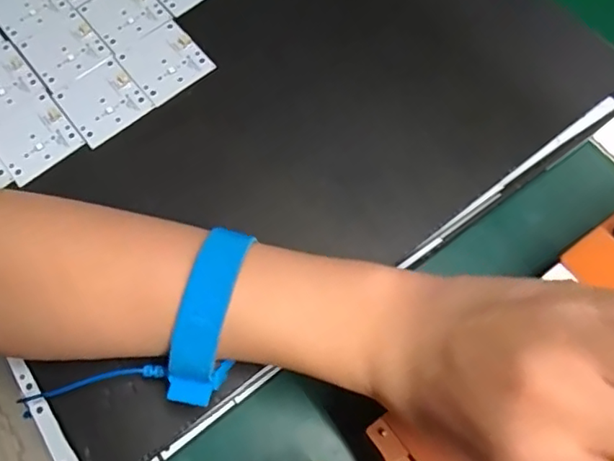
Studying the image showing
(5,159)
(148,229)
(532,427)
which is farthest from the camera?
(5,159)

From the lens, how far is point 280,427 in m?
0.302

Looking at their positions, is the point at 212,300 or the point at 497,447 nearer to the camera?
the point at 497,447

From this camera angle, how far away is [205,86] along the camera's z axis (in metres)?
0.323

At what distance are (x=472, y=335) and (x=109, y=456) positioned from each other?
0.170 meters

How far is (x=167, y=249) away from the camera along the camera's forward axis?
241 mm

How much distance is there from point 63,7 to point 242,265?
0.223 m

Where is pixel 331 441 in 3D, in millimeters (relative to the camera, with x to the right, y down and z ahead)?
(11, 108, 303)

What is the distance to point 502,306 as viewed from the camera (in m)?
0.211

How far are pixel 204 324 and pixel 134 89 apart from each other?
15.9 centimetres

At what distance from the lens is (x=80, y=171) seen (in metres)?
0.312

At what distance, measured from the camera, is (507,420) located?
7.13 inches

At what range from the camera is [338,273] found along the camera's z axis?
0.782 ft

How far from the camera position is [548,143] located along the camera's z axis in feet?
1.071

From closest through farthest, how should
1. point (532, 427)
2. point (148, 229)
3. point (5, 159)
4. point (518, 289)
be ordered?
point (532, 427), point (518, 289), point (148, 229), point (5, 159)

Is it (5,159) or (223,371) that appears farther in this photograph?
(5,159)

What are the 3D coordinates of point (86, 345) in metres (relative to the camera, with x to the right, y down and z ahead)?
(-0.099, 0.051, 0.243)

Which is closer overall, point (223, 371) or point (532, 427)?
point (532, 427)

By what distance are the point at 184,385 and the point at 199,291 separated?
4.3cm

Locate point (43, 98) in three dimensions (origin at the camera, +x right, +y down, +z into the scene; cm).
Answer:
(-15.6, -7.8, 30.8)

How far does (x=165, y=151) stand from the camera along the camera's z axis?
33.8 centimetres
